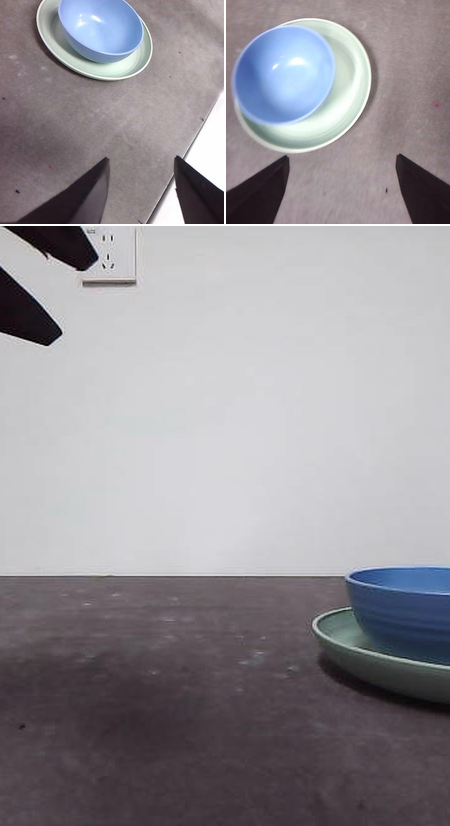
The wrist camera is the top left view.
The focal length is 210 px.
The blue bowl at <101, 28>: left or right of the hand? left
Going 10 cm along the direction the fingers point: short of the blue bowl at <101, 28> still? yes
